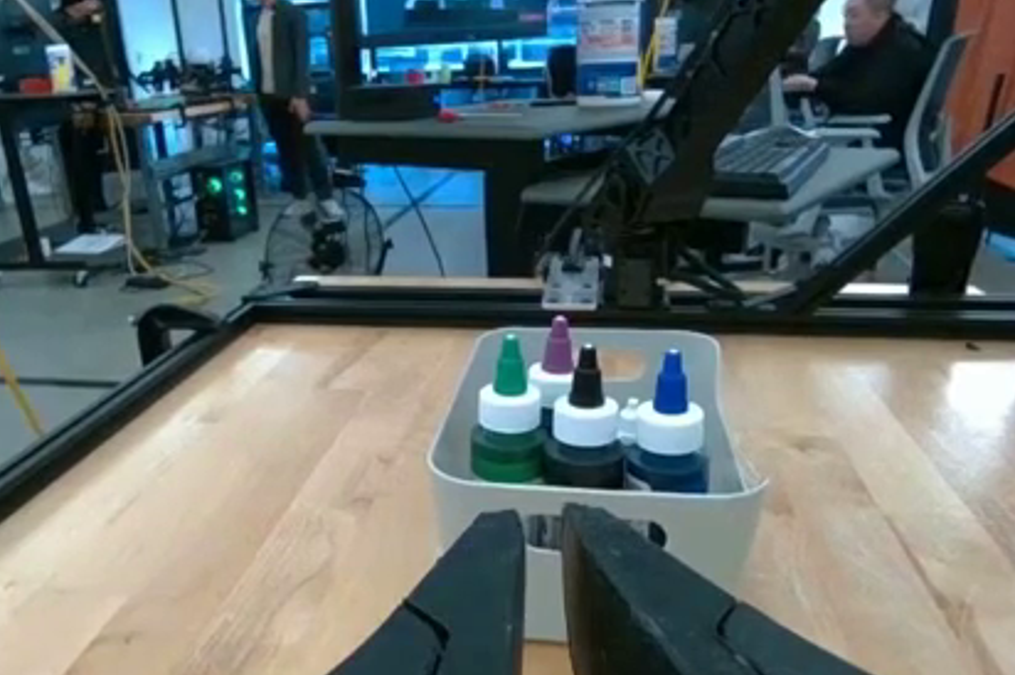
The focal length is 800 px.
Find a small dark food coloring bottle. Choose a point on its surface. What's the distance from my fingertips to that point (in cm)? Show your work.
Where the fingertips would meet: pixel (533, 528), depth ≈ 11.0 cm
Small dark food coloring bottle: pixel (582, 444), depth ≈ 33.5 cm
Forward = object depth - fingertip depth = 33.5 - 11.0 = 22.5 cm
Right of the fingertips ≈ 4.1 cm
Down from the fingertips ≈ 0.4 cm
Distance = √(forward² + right² + down²) = √(22.5² + 4.1² + 0.4²) = 22.9 cm
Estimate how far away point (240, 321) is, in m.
0.769
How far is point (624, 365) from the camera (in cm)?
64.4
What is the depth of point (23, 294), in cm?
415.3
